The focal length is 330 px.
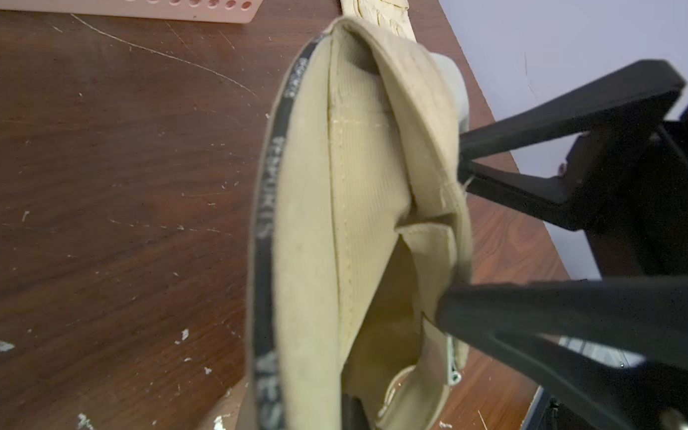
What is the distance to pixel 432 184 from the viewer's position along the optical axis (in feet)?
0.36

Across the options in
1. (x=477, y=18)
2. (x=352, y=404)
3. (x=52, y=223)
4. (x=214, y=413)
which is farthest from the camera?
(x=477, y=18)

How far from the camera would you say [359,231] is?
0.10 m

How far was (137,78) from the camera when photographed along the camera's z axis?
221mm

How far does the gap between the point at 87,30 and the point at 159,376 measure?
0.21 meters

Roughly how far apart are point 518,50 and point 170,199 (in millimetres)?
595

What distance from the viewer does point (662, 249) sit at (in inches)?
5.14

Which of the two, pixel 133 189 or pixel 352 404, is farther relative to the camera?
pixel 133 189

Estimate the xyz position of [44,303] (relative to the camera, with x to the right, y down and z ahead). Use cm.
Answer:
(-15.1, 4.1, 15.7)

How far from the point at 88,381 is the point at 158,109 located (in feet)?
0.53

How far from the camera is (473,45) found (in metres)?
0.62

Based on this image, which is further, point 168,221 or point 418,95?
point 168,221

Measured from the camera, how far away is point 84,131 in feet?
0.63

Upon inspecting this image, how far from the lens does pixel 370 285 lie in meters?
0.11

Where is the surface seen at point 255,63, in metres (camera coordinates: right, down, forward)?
(-0.080, -0.125, 0.294)

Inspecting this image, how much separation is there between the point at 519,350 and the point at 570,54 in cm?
58.5

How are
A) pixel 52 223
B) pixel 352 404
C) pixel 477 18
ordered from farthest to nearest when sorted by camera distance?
pixel 477 18 → pixel 52 223 → pixel 352 404

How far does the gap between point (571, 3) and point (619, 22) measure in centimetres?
6.7

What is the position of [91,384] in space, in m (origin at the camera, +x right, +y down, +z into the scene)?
(-0.128, 0.081, 0.160)

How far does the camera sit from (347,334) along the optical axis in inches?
3.91

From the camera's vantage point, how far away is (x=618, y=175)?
13.9 centimetres

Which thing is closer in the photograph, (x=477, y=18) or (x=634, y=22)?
(x=634, y=22)

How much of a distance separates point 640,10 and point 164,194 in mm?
624
